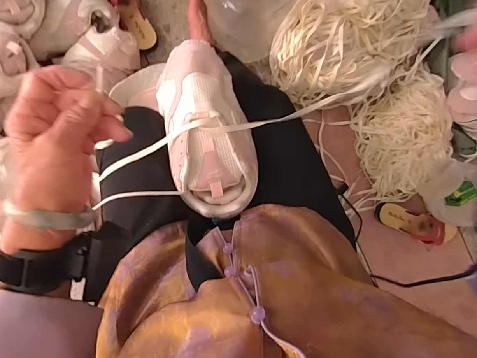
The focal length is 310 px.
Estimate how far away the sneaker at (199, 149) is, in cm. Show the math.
Edge pixels: (183, 41), (227, 218)
Real size across the view: about 28.2 cm
Size in the image = sqrt((227 - 183)^2 + (218 - 41)^2) = 182 px
Distance from the camera = focal length * real size / size in the image = 310 * 28.2 / 182 = 48.0 cm
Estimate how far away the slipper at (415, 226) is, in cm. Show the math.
Edge pixels: (376, 206), (451, 239)
Real size across the view: about 22.7 cm
Size in the image = sqrt((451 - 376)^2 + (239 - 206)^2) = 82 px
Distance from the camera = focal length * real size / size in the image = 310 * 22.7 / 82 = 85.8 cm
